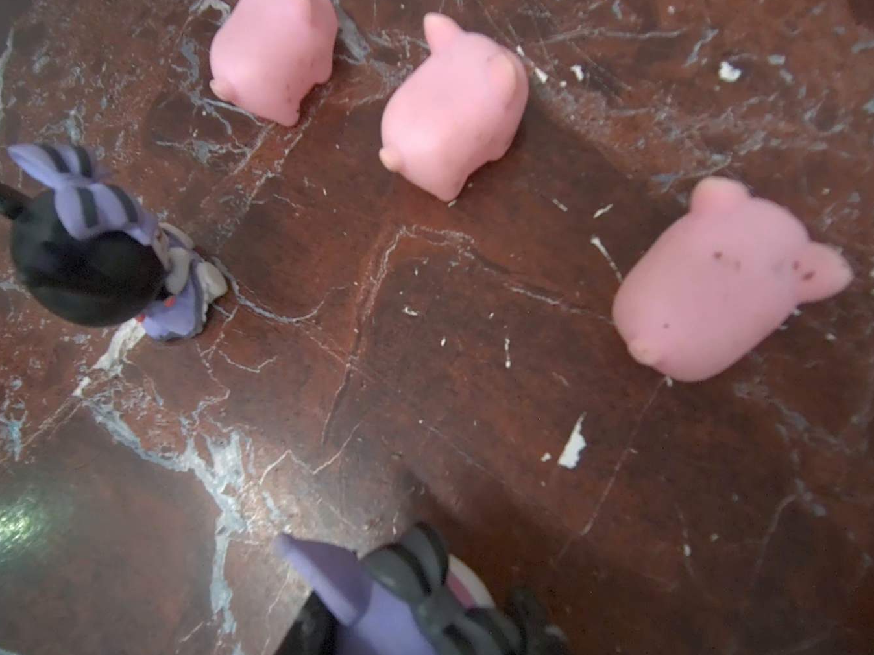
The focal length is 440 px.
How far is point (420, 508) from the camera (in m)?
0.118
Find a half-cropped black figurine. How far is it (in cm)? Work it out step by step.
Pixel: (109, 265)
Edges: (21, 283), (109, 184)
Size in the image = sqrt((109 - 21)**2 + (283 - 184)**2) = 132 px
True size ~ 3.1 cm
Depth = focal length * true size / size in the image = 440 * 3.1 / 132 = 10.3 cm
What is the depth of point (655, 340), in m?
0.095
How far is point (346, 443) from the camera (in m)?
0.125
